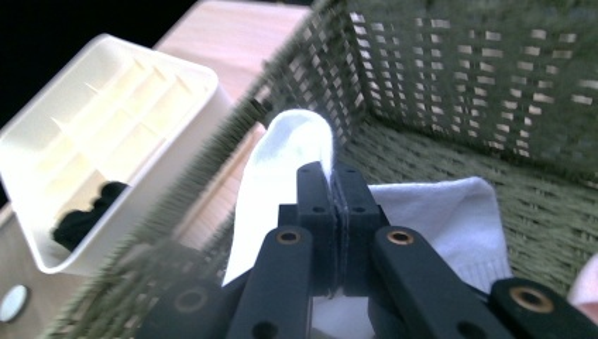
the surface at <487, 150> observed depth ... 0.209 metres
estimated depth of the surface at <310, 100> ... 0.198 metres
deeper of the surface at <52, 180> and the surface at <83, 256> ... the surface at <52, 180>
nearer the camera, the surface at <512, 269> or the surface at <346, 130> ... the surface at <512, 269>
